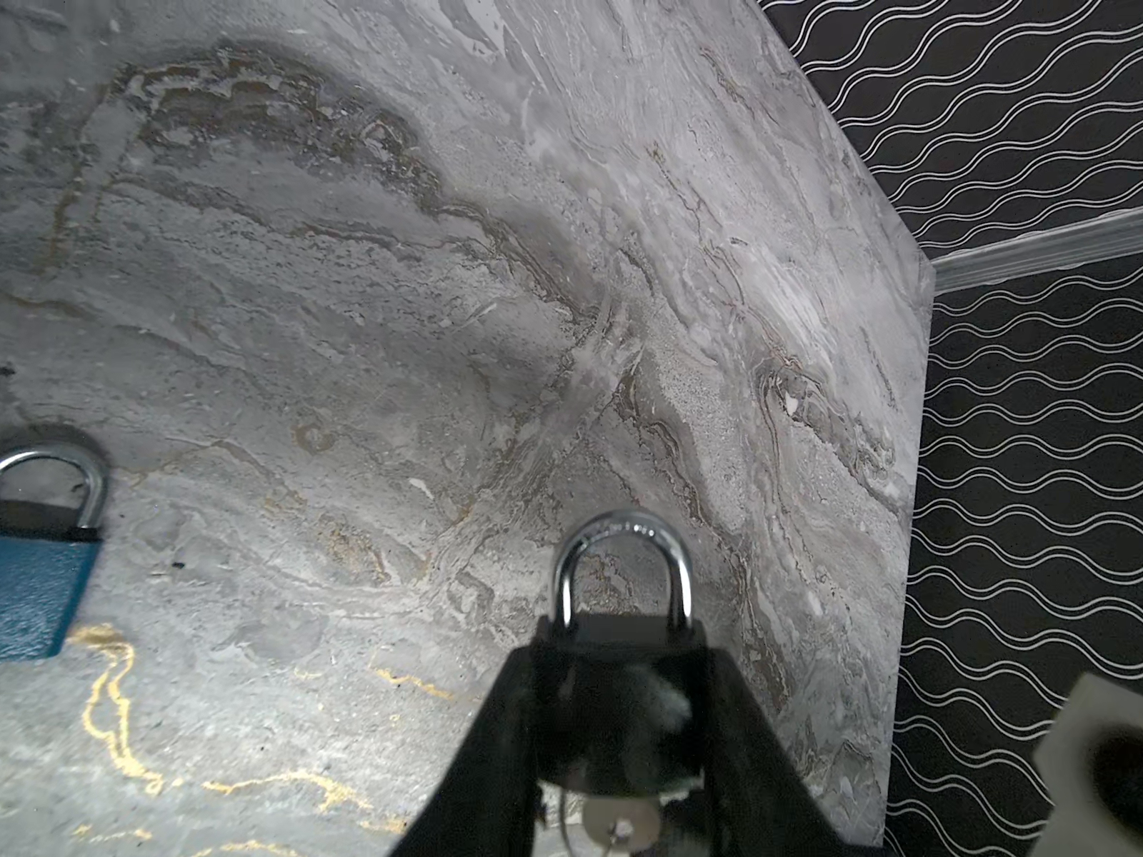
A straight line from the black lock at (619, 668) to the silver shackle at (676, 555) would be 2.0 cm long.
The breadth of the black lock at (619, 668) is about 3.1 cm.
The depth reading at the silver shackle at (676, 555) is 8.8 cm.
